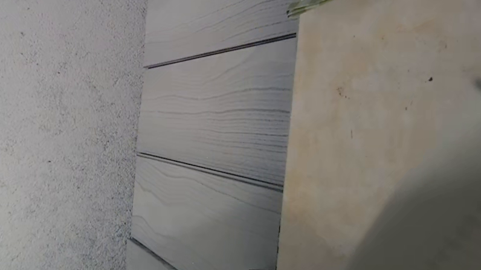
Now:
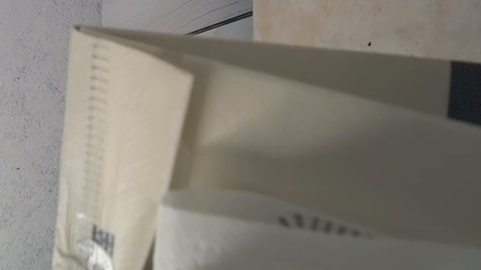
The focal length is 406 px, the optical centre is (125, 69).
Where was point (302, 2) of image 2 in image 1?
[356, 30]
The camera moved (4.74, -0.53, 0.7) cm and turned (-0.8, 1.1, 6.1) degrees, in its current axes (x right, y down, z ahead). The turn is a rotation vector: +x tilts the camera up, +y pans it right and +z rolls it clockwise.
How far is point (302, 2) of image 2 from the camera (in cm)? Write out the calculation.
Match in image 1: (356, 30)
Lens distortion: small, but non-square pixels can throw off triangulation
Depth ≈ 45.3 cm
